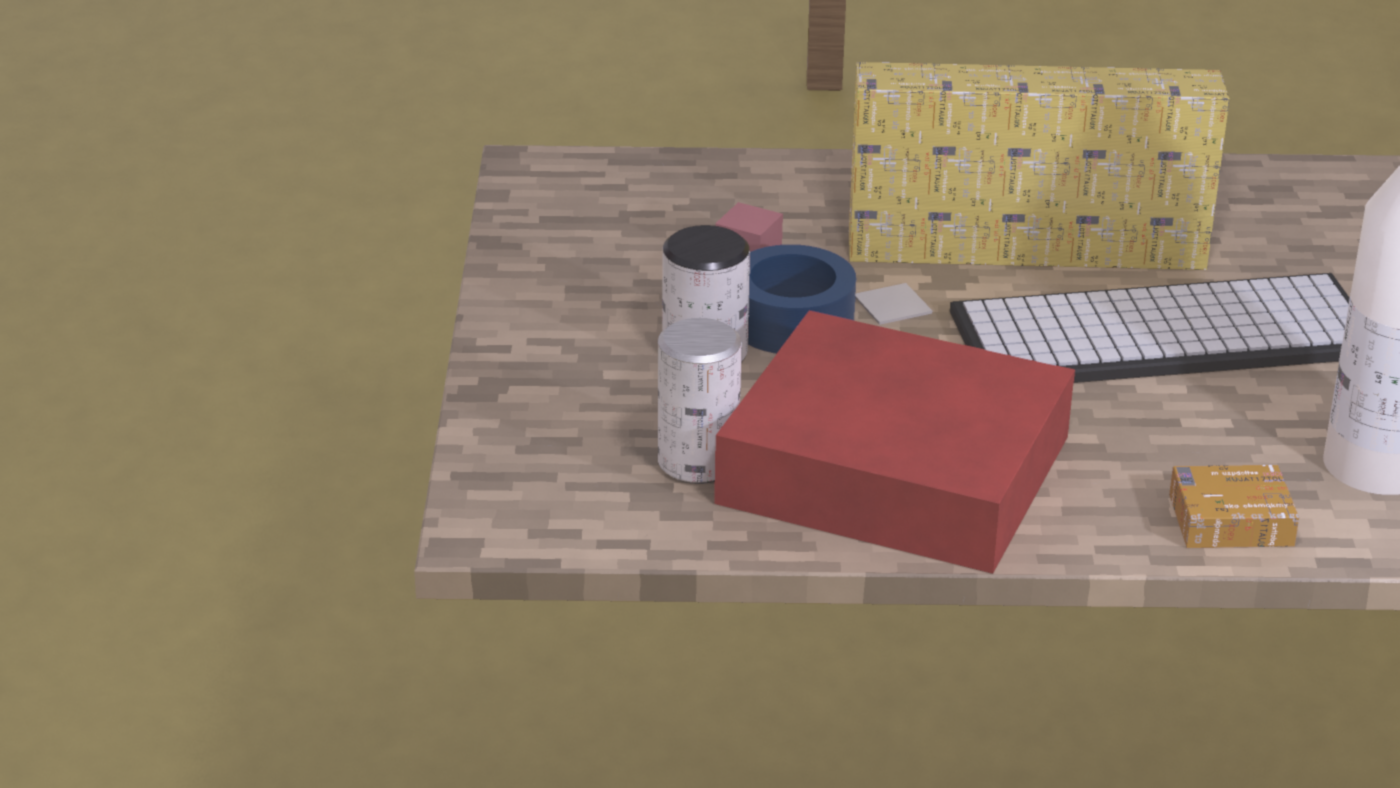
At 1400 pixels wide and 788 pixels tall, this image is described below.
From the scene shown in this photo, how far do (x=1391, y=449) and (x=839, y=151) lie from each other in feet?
2.361

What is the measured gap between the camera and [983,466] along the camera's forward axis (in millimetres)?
2021

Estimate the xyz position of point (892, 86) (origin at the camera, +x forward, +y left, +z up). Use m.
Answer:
(2.330, -0.171, 0.274)

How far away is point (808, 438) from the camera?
205.1 centimetres

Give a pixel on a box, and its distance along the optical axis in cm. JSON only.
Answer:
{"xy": [1233, 506], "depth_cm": 204.6}

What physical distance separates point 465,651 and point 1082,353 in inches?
40.28

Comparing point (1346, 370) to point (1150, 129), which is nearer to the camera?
point (1346, 370)

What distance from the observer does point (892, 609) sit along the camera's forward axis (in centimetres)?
309.1

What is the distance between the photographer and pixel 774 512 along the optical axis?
2072 millimetres

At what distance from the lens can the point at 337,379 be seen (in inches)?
137.87

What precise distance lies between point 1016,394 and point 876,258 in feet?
1.135

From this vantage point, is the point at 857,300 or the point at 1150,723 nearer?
the point at 857,300

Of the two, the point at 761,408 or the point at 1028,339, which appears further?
the point at 1028,339

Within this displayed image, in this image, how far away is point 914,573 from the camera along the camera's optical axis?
2018mm

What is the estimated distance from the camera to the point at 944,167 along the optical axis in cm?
236.4

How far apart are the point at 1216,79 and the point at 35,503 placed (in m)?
1.631

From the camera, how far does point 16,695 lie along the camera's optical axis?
294.2 centimetres

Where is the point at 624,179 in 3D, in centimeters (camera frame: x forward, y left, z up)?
(255.1, 7.4, 20.9)
